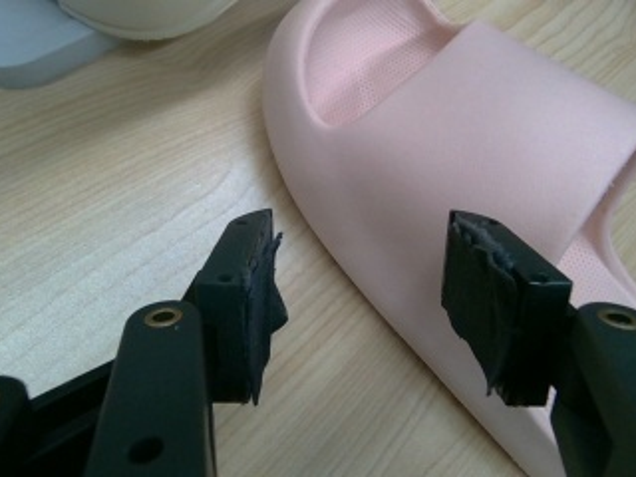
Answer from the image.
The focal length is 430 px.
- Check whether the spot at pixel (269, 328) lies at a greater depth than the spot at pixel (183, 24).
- No
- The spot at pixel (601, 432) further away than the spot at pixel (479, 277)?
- No
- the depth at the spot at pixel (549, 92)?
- Approx. 15 centimetres
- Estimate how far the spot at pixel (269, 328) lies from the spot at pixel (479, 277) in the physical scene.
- Approx. 5 centimetres
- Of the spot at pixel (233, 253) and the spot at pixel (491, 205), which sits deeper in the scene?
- The spot at pixel (491, 205)
